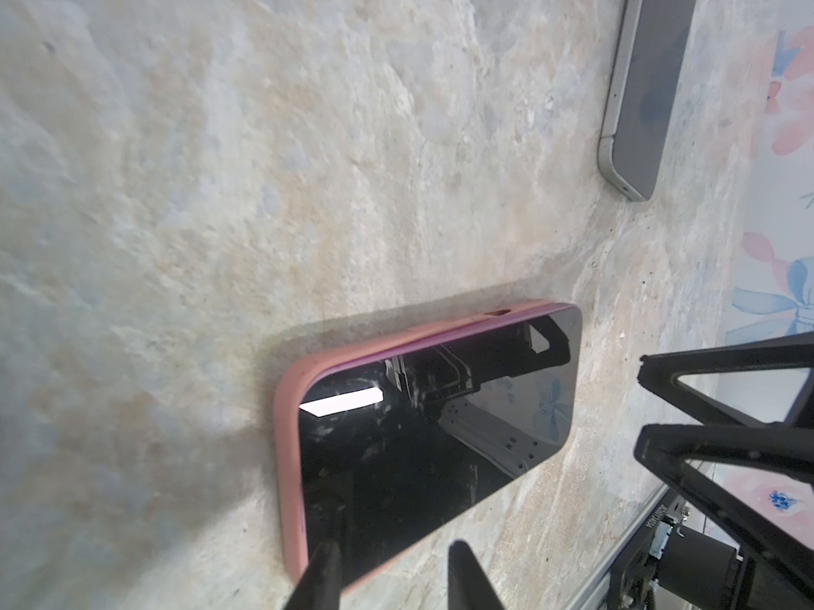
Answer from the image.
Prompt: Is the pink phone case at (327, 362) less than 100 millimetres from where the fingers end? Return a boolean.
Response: True

